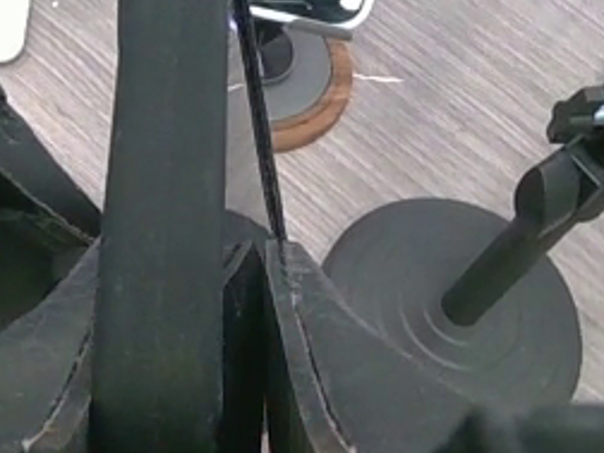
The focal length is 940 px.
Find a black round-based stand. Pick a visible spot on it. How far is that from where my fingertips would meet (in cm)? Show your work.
Where the fingertips would meet: at (201, 266), depth ~ 14.9 cm
Black round-based stand: at (394, 262), depth ~ 38.5 cm
Forward = object depth - fingertip depth = 38.5 - 14.9 = 23.6 cm
Right of the fingertips ~ 7.5 cm
Down from the fingertips ~ 2.7 cm
Distance = sqrt(forward**2 + right**2 + down**2) = sqrt(23.6**2 + 7.5**2 + 2.7**2) = 24.9 cm
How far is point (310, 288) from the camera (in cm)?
11.8
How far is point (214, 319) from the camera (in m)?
0.091
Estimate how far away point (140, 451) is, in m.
0.088
